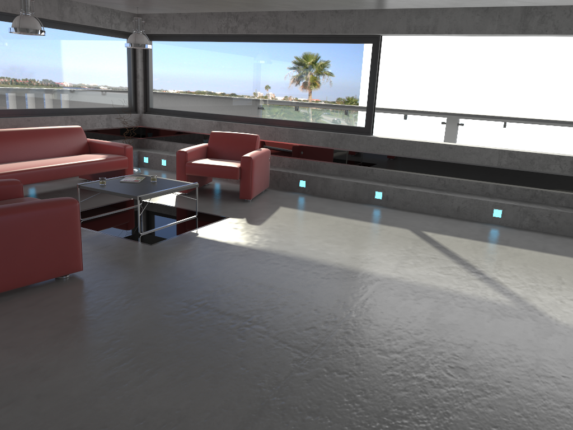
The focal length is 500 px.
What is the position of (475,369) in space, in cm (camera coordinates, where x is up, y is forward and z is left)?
(-97, 312, -119)

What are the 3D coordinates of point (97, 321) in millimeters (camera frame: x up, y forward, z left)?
(-739, 3460, 1317)

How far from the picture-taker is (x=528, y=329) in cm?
369

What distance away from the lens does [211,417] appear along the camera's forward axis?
2535mm

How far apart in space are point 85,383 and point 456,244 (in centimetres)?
429

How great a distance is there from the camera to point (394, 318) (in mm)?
3755

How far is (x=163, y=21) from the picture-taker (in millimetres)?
9063

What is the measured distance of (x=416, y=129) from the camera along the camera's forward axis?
383 inches

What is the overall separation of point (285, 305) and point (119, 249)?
198cm

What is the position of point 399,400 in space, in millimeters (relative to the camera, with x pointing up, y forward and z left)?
(-1030, 2764, -631)

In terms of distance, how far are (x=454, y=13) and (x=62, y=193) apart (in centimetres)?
601

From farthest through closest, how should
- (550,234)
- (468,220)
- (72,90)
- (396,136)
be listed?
(396,136), (72,90), (468,220), (550,234)

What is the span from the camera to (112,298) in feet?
12.5

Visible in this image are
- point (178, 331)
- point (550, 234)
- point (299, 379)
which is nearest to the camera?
point (299, 379)

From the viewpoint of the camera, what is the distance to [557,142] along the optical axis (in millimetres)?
8644

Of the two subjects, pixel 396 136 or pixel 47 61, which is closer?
pixel 47 61

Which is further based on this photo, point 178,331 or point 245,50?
point 245,50

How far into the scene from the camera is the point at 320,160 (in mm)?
8143

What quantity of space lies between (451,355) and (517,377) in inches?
16.0

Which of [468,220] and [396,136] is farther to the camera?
[396,136]

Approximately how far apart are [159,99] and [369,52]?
14.1ft

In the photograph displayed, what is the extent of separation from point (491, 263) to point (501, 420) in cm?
273

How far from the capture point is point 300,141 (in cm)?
825
